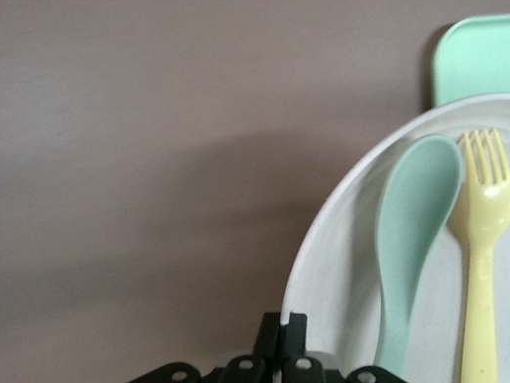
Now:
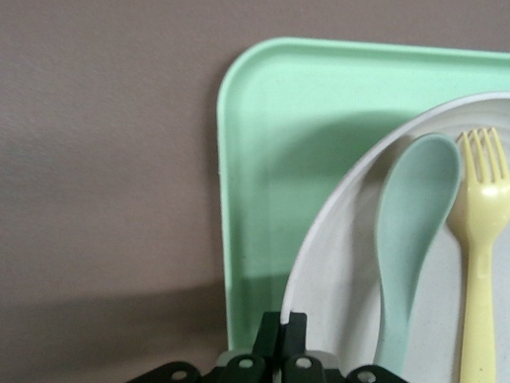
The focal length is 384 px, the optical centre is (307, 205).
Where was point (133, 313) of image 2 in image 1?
hidden
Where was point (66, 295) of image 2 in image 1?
hidden
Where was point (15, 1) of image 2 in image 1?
[335, 17]
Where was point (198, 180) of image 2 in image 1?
[419, 105]
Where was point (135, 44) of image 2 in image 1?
[388, 31]
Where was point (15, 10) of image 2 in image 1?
[335, 21]
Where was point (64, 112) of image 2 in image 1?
[356, 73]
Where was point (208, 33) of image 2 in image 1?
[423, 19]
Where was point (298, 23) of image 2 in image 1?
[469, 6]
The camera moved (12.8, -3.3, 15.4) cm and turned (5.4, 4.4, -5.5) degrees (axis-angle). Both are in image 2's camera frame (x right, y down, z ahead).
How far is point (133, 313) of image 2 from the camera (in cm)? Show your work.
Same point in image 1: hidden, so can't triangulate
Estimated depth ≈ 18.4 cm
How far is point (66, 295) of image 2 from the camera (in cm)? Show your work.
Same point in image 1: hidden, so can't triangulate
Estimated depth ≈ 17.4 cm
